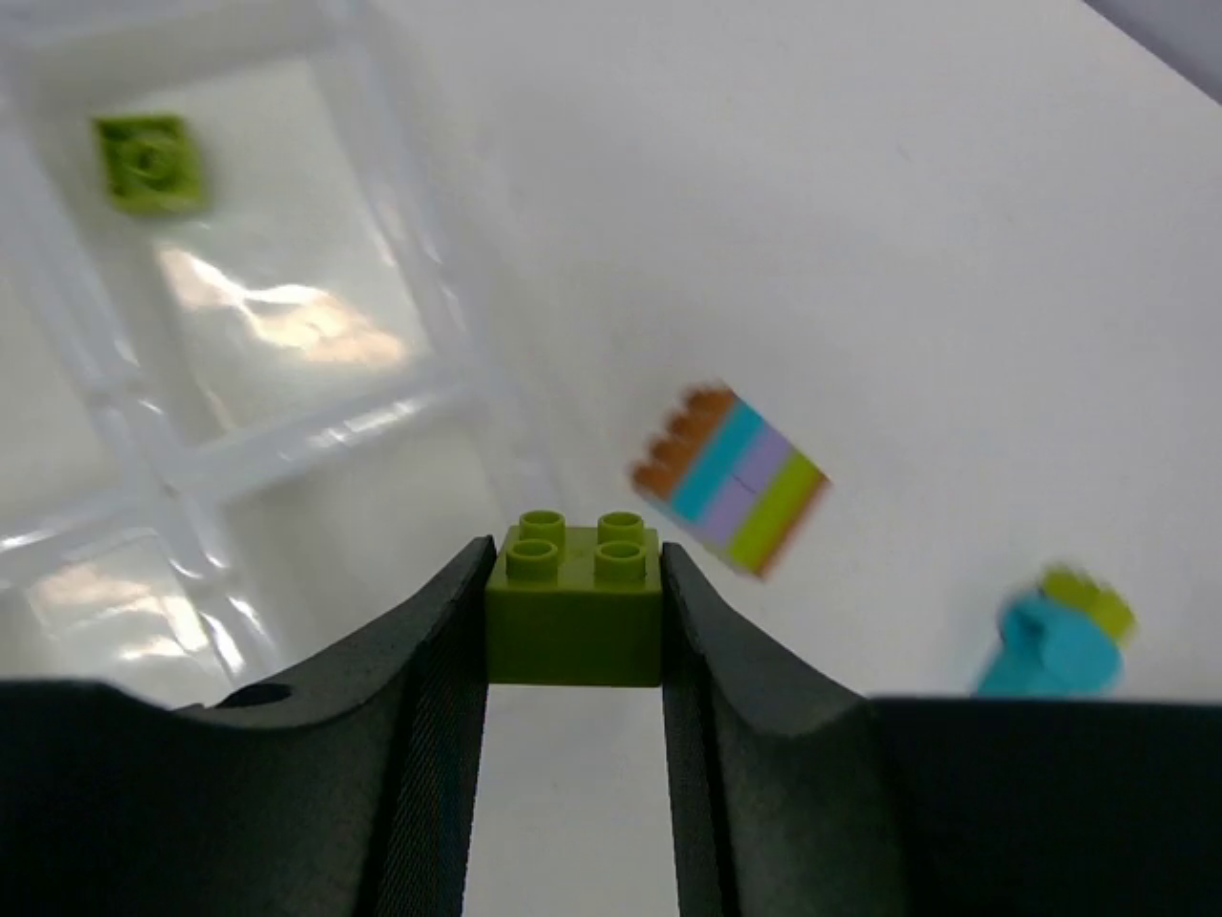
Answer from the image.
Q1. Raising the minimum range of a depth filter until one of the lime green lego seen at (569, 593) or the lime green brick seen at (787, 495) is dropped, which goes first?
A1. the lime green lego

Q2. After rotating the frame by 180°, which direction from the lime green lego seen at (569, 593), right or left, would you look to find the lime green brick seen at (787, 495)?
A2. left

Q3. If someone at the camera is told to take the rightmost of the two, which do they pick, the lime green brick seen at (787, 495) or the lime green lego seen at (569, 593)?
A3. the lime green brick

